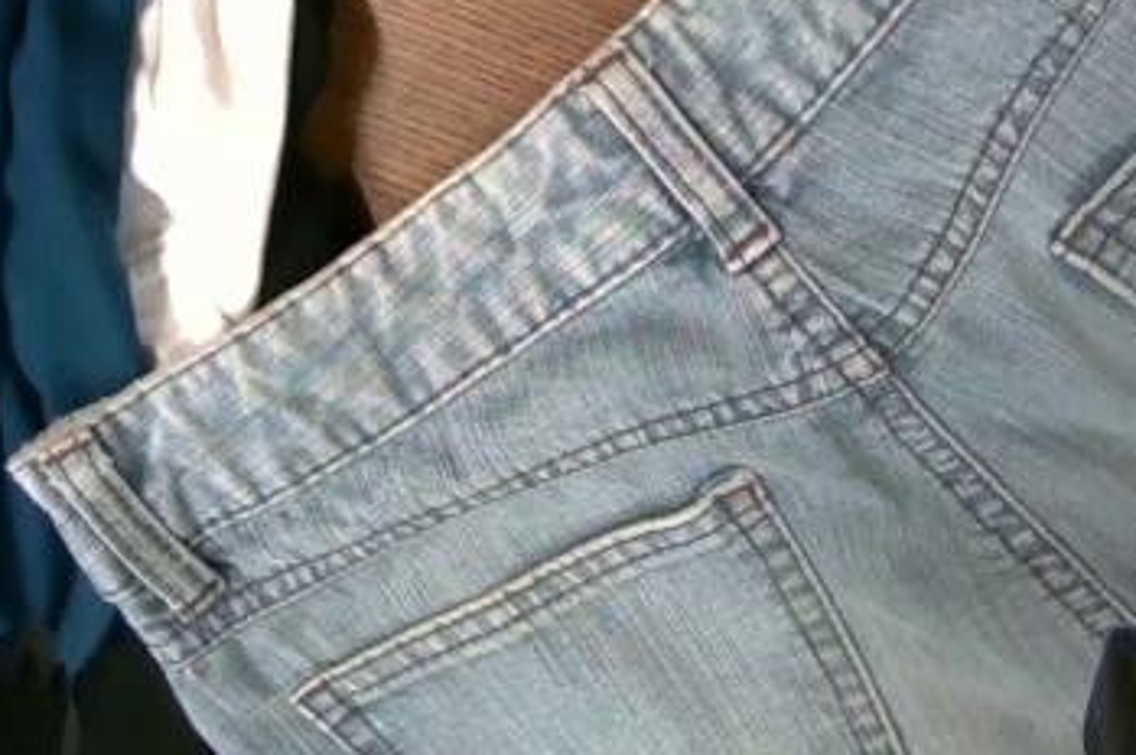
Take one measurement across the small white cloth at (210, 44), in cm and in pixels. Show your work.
Real span: about 3.1 cm
Opposite edges: (136, 39), (289, 51)
Span in pixels = sqrt((289 - 136)^2 + (51 - 39)^2) = 153 px
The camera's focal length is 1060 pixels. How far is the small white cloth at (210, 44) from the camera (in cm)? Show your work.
Depth = focal length * real span / span in pixels = 1060 * 3.1 / 153 = 21.5 cm
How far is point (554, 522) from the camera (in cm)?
26.6
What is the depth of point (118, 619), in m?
0.267
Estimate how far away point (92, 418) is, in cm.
23.6
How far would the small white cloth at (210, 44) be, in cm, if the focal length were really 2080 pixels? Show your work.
Depth = focal length * real span / span in pixels = 2080 * 3.1 / 153 = 42.1 cm
